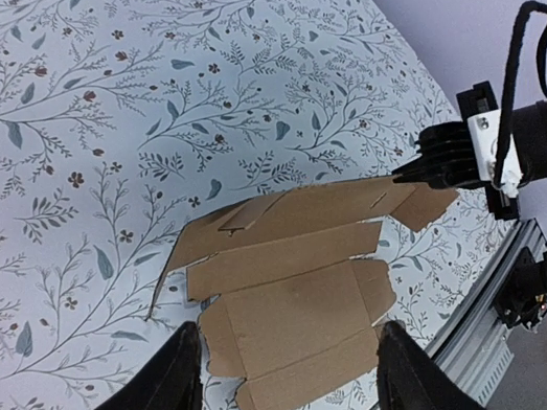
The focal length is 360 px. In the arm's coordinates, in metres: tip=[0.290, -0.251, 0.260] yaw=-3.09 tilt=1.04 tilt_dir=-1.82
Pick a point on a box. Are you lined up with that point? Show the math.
Box: pixel (287, 326)
Where the gripper would land, going straight down: (164, 338)
Gap right in the image: about 0.123 m
Gap up in the image: about 0.021 m
Image right, in the arm's axes = (cos(yaw), sin(yaw)) = (cos(-3.09), sin(-3.09)) = (-0.999, -0.052)
Image up, in the arm's axes = (-sin(yaw), cos(yaw)) = (0.052, -0.999)
Move = gap right * image right + gap up * image up = 0.123 * (-0.999, -0.052) + 0.021 * (0.052, -0.999) = (-0.122, -0.027) m
Target = tip + move = (0.290, -0.251) + (-0.122, -0.027) = (0.168, -0.278) m
Distance to move = sqrt((-0.122)^2 + (-0.027)^2) = 0.125 m
Lined up (within 0.02 m)? 0.125 >= 0.02, so no
